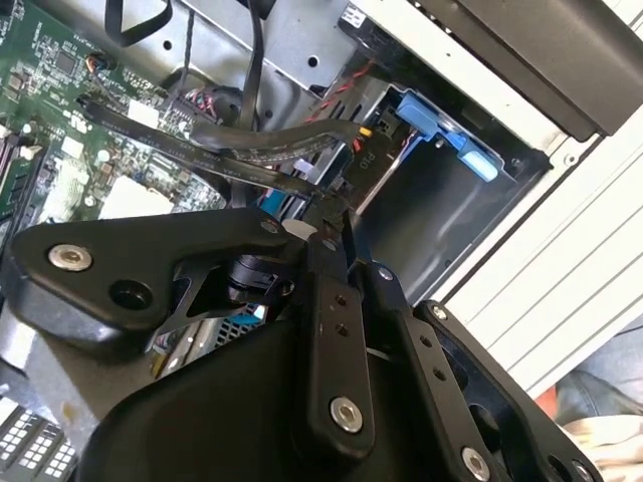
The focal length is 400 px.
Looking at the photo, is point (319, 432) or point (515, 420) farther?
point (515, 420)

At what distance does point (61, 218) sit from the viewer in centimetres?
31.3

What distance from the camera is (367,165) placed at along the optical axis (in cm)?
15.5

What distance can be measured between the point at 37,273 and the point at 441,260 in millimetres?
164

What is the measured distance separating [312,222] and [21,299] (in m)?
0.08

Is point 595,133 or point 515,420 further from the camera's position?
point 595,133

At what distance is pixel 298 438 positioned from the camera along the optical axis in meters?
0.06

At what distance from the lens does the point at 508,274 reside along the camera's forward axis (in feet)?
1.19

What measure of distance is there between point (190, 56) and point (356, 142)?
0.18 metres

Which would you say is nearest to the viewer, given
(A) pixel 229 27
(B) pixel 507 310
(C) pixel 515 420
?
(C) pixel 515 420

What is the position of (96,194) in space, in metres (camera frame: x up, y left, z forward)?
(0.036, 0.173, 0.305)

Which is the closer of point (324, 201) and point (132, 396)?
point (132, 396)

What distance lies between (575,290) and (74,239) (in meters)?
0.42

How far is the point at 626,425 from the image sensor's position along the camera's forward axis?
0.63 m

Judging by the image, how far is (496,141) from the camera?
155 mm

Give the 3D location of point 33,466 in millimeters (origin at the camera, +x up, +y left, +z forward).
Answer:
(-176, 223, 306)

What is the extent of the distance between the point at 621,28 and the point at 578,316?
33.2 cm

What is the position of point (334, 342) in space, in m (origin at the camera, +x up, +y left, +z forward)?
(-0.020, -0.003, 0.078)

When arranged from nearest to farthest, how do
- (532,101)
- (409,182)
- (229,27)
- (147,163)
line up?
(532,101)
(229,27)
(409,182)
(147,163)

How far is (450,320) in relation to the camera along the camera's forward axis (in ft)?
0.38

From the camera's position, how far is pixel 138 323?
6.4cm

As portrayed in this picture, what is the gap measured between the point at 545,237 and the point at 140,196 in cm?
33.9

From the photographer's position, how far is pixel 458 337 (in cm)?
10.8
